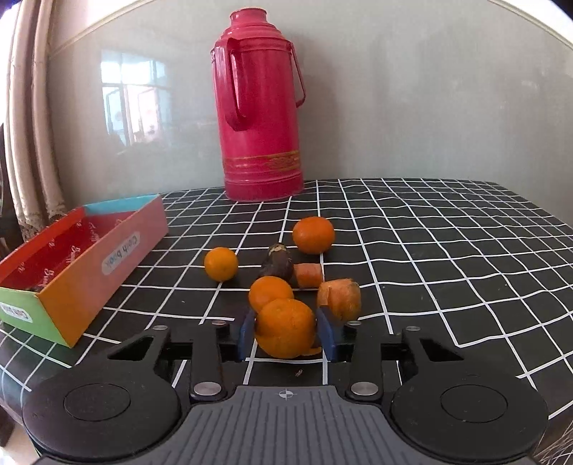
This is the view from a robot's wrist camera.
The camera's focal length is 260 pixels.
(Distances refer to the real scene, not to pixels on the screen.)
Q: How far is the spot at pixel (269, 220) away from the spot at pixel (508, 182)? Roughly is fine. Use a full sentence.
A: The spot at pixel (508, 182) lies at a distance from the spot at pixel (269, 220) of about 65 cm.
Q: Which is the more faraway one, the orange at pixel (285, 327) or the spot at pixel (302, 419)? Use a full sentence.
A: Given the orange at pixel (285, 327) and the spot at pixel (302, 419), the farther one from the lens is the orange at pixel (285, 327).
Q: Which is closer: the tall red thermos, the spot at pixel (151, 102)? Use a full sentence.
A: Weighing the tall red thermos against the spot at pixel (151, 102) for camera distance, the nearer is the tall red thermos.
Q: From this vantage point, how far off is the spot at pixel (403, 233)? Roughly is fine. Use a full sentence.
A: From where the picture was taken, the spot at pixel (403, 233) is about 30 cm away.
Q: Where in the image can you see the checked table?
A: (429, 250)
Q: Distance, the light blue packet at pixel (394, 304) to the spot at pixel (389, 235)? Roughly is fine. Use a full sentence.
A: I'd need a view that shows the light blue packet, and this one doesn't.
